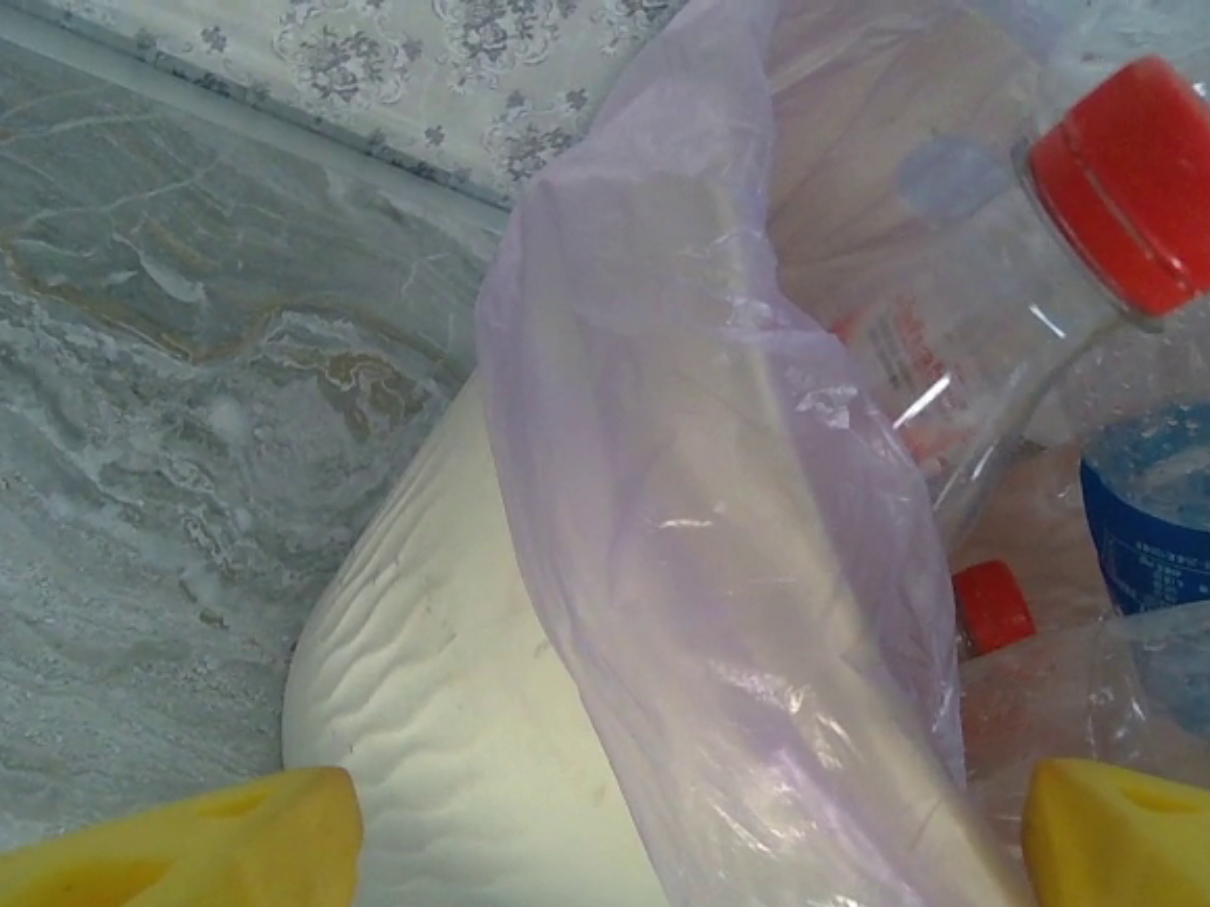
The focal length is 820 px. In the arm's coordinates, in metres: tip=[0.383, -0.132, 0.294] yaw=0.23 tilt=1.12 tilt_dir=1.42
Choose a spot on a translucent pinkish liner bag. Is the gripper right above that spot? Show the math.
Translucent pinkish liner bag: pixel (733, 557)
Spot straight below the gripper: (687, 809)
Gap right in the image ≈ -0.008 m, ignoring height (the point only appears right of the landing spot because of the viewpoint)
Gap up in the image ≈ 0.021 m
Image right, in the arm's axes = (cos(yaw), sin(yaw)) = (cos(0.23), sin(0.23)) = (0.974, 0.228)
Image up, in the arm's axes = (-sin(yaw), cos(yaw)) = (-0.228, 0.974)
Move = gap right * image right + gap up * image up = -0.008 * (0.974, 0.228) + 0.021 * (-0.228, 0.974) = (-0.013, 0.019) m
New position = tip + move = (0.383, -0.132) + (-0.013, 0.019) = (0.370, -0.113) m
Length of the move = sqrt((-0.013)^2 + 0.019^2) = 0.023 m
Lined up (within 0.02 m)? 0.023 >= 0.02, so no
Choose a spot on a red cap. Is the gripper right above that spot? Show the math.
Red cap: pixel (1146, 178)
Spot straight below the gripper: (687, 809)
Gap right in the image ≈ 0.022 m
Gap up in the image ≈ 0.065 m
Image right, in the arm's axes = (cos(yaw), sin(yaw)) = (cos(0.23), sin(0.23)) = (0.974, 0.228)
Image up, in the arm's axes = (-sin(yaw), cos(yaw)) = (-0.228, 0.974)
Move = gap right * image right + gap up * image up = 0.022 * (0.974, 0.228) + 0.065 * (-0.228, 0.974) = (0.007, 0.068) m
New position = tip + move = (0.383, -0.132) + (0.007, 0.068) = (0.390, -0.064) m
Length of the move = sqrt(0.007^2 + 0.068^2) = 0.068 m
Lined up (within 0.02 m)? 0.068 >= 0.02, so no
